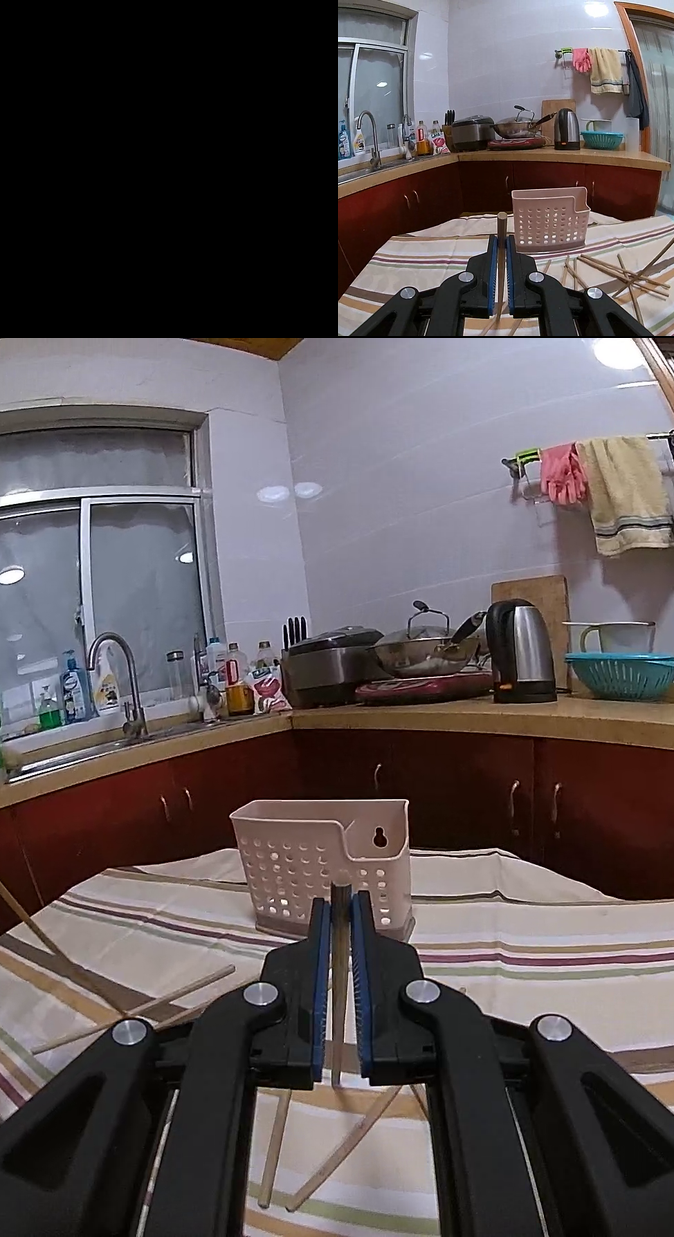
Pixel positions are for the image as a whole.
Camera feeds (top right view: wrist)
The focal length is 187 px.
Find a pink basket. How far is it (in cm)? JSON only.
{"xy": [550, 222], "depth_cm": 40.6}
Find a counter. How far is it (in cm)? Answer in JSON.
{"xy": [417, 266], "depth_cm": 39.9}
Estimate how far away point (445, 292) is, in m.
0.064
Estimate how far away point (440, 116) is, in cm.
160.1
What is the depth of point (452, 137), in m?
1.202
